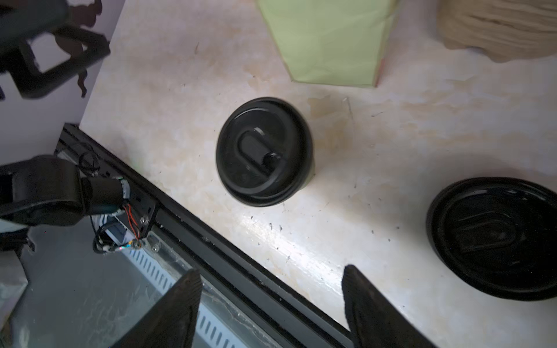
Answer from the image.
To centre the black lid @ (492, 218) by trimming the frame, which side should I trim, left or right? Left
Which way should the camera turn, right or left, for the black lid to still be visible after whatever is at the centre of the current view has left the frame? Right
